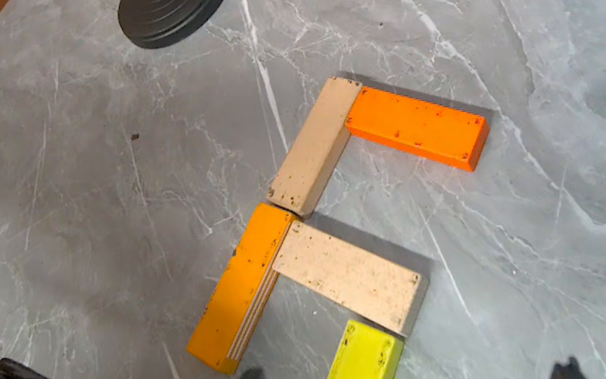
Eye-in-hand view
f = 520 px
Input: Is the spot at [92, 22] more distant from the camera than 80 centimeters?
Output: No.
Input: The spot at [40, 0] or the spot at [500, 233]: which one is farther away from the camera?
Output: spot at [40, 0]
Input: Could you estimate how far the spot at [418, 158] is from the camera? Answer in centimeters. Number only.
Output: 31.7
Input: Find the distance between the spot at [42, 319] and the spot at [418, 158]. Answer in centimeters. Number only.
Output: 28.2
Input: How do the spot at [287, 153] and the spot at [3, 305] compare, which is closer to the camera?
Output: spot at [287, 153]
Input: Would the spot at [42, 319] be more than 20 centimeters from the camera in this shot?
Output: Yes.
